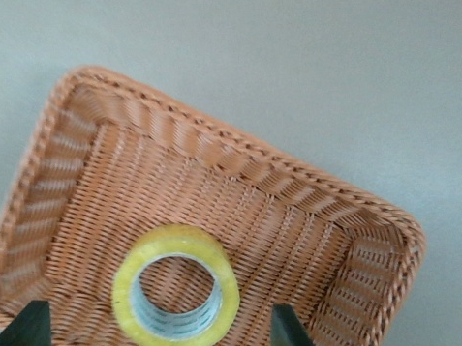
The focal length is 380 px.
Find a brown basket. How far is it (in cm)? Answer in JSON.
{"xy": [122, 161], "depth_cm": 37.3}
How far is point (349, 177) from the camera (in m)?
0.379
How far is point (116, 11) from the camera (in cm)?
36.1
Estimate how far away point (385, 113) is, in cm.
37.1
